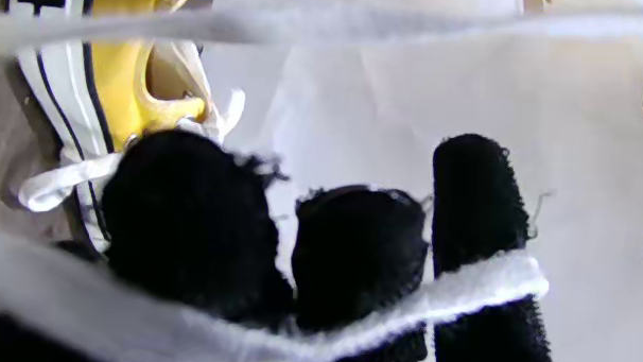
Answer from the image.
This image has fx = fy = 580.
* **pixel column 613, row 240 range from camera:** 557 millimeters.
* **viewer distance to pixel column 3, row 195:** 238 millimeters.
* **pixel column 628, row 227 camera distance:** 563 millimeters.
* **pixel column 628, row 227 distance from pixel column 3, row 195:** 538 millimeters.
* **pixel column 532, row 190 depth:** 560 millimeters.
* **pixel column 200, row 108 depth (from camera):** 298 millimeters.
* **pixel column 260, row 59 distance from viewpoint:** 580 millimeters.
